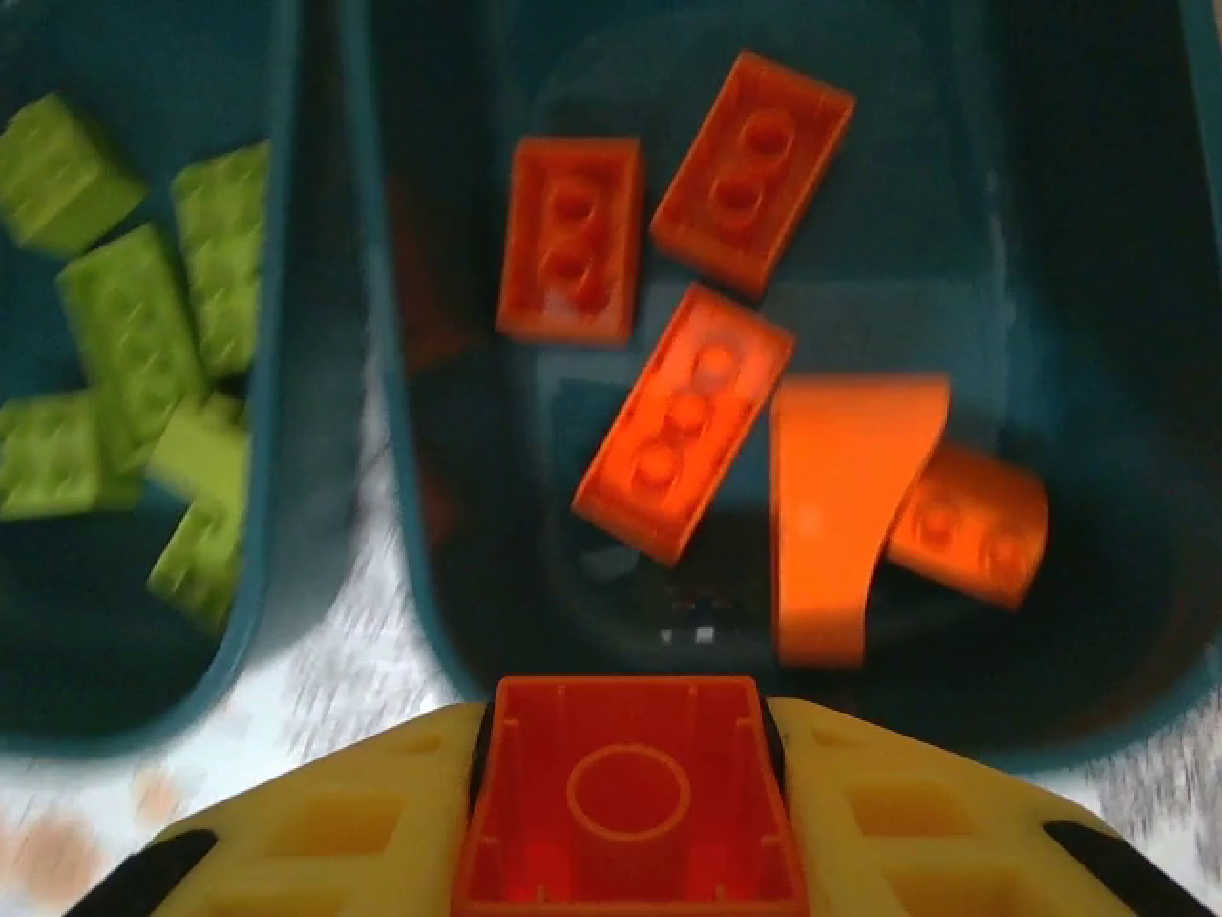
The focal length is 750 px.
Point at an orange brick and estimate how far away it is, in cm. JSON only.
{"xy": [579, 190], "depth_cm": 19.1}
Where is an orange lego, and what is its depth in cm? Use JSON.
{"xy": [711, 373], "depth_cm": 19.4}
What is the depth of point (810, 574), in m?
0.172
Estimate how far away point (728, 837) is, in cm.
8.7
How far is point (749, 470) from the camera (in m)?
0.204
